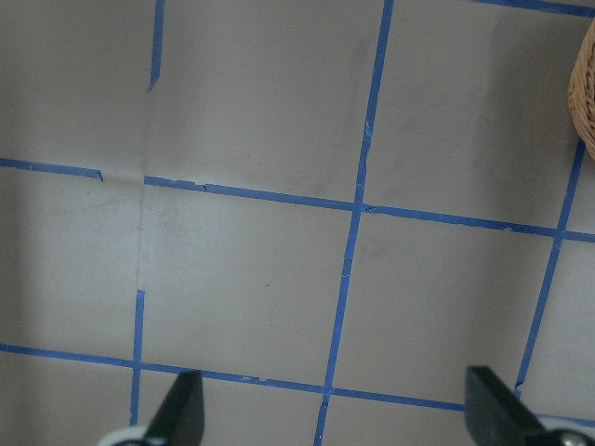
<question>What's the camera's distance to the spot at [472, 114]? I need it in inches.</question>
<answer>18.6</answer>
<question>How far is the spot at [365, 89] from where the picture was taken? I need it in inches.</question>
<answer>18.6</answer>
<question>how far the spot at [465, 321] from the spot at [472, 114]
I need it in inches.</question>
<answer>9.6</answer>
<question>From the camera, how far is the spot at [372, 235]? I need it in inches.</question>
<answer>19.9</answer>
